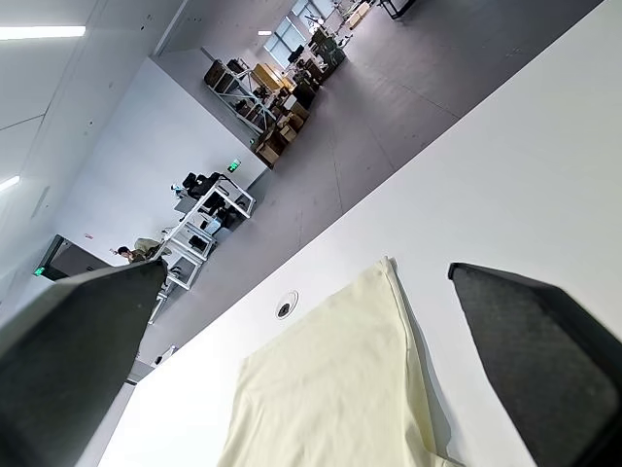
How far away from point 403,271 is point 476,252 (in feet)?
0.252

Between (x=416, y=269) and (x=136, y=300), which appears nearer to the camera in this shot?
(x=136, y=300)

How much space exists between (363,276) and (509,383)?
0.303 metres

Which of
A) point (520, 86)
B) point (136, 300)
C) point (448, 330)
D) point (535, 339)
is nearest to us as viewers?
point (535, 339)

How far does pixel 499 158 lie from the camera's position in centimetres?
31.2

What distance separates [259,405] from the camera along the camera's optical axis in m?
0.388

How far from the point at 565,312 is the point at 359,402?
9.92 inches

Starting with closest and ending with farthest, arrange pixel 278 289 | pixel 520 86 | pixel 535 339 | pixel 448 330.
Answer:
pixel 535 339, pixel 448 330, pixel 520 86, pixel 278 289

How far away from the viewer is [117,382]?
0.233ft

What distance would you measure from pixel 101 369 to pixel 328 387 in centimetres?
28.0

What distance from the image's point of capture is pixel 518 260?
0.239 m

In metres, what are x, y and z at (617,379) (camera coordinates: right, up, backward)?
(0.046, -0.019, -0.043)

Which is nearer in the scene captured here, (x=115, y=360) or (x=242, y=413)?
(x=115, y=360)

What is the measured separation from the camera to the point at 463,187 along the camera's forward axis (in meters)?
0.326

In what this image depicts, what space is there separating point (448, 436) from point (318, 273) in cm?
28.4

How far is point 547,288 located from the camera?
6.2 centimetres

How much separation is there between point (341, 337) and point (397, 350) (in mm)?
79

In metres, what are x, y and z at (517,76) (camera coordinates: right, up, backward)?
(0.248, 0.212, -0.357)

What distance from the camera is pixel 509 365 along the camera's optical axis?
68 mm

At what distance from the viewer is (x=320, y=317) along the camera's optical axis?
15.40 inches

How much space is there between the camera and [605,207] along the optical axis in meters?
0.213

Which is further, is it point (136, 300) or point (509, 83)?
point (509, 83)

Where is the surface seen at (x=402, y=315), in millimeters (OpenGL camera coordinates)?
(88, -64, -291)
